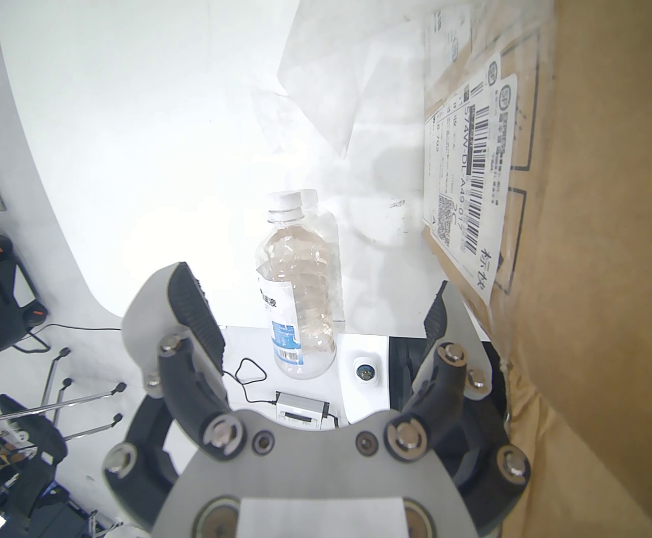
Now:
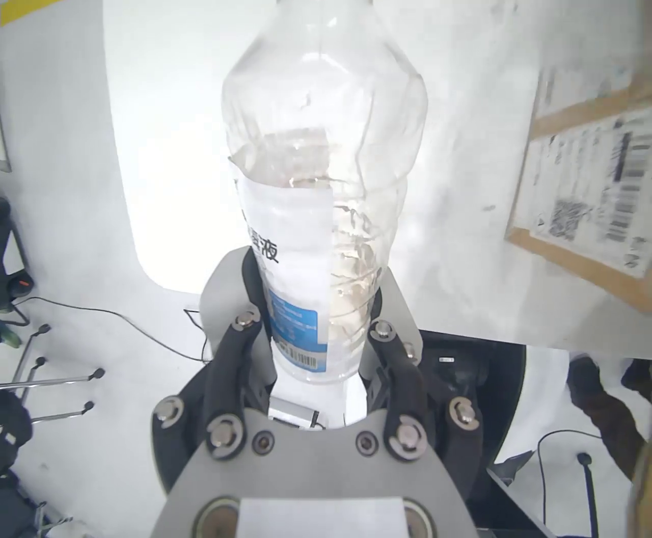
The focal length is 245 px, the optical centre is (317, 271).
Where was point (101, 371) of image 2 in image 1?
[122, 384]
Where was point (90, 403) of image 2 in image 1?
[119, 415]
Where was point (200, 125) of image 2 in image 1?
[107, 161]
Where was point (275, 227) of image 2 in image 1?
moved
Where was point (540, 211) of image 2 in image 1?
[433, 207]
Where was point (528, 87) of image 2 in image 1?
[415, 58]
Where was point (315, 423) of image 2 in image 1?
[326, 414]
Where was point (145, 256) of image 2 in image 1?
[97, 289]
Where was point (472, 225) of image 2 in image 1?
[385, 224]
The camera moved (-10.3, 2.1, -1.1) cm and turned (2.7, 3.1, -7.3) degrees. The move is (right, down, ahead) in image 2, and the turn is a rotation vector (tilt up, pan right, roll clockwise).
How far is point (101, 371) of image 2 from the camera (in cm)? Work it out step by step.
Same point in image 1: (122, 384)
Lens distortion: too large to triangulate
Depth by eye ≈ 139.8 cm
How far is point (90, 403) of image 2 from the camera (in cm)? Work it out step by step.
Same point in image 1: (119, 415)
Lens distortion: too large to triangulate
Depth by eye ≈ 151.7 cm
